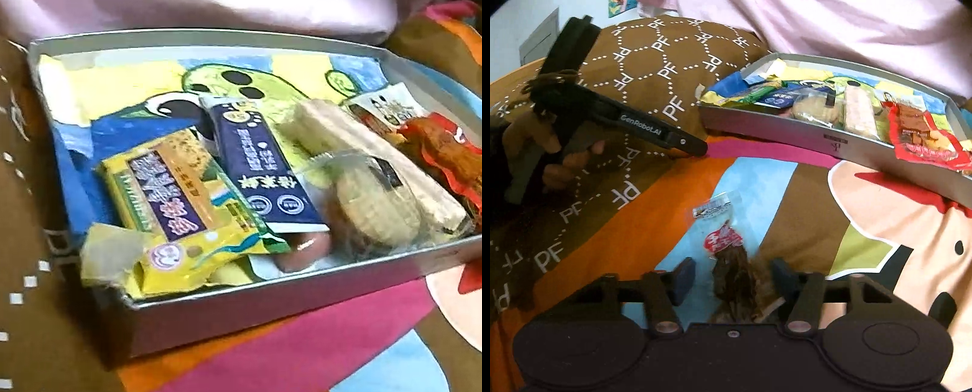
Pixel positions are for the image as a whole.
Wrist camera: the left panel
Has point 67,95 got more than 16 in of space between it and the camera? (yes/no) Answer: no
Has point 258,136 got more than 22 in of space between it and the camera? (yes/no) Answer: no
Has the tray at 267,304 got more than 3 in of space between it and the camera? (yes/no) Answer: yes
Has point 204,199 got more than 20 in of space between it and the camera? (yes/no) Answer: no
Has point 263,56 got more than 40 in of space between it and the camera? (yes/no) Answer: no
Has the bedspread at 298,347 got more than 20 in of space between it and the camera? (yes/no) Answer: no
